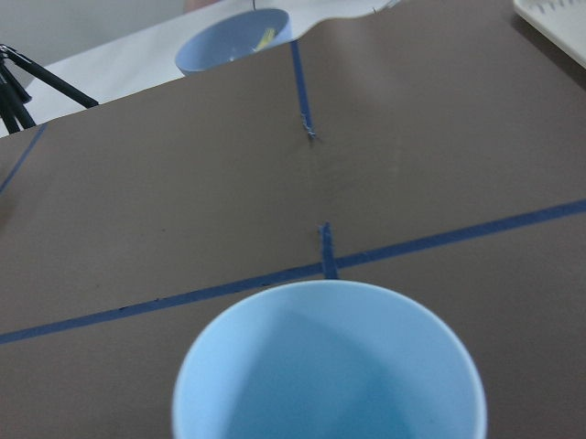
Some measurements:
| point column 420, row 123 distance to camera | 0.35 metres. |
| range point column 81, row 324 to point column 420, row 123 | 0.32 metres. |
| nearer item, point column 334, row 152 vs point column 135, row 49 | Point column 334, row 152. |
